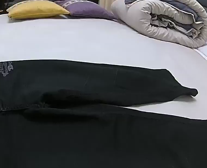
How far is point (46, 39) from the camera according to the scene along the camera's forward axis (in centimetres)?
71.9

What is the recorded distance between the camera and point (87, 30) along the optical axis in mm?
952

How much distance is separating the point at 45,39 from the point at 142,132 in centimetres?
59.3

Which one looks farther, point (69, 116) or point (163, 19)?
point (163, 19)

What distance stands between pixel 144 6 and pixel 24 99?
107.4cm

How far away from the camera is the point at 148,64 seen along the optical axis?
68.8 centimetres

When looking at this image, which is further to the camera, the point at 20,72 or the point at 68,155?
the point at 20,72

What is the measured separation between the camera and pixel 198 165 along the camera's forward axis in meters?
0.28

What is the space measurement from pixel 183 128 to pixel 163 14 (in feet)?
3.44

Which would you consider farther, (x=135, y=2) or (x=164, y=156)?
(x=135, y=2)

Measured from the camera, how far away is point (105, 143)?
0.28 m

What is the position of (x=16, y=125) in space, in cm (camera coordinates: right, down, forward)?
(-15.1, 7.0, 26.3)

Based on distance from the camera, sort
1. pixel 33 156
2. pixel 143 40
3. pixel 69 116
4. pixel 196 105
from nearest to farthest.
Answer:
pixel 33 156 → pixel 69 116 → pixel 196 105 → pixel 143 40

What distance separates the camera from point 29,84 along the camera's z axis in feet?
1.18

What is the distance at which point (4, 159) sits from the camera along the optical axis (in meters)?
0.20

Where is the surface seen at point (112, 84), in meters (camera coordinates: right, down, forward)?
(0.024, 0.001, 0.449)

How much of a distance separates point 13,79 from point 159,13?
1137mm

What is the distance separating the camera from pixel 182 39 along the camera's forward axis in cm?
122.3

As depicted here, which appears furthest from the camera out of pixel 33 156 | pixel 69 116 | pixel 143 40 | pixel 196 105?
pixel 143 40

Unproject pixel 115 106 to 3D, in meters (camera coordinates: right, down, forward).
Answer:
(0.026, 0.048, 0.372)

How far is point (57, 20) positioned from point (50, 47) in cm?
56.7

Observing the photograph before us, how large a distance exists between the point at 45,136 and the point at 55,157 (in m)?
0.05

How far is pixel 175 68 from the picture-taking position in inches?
29.21
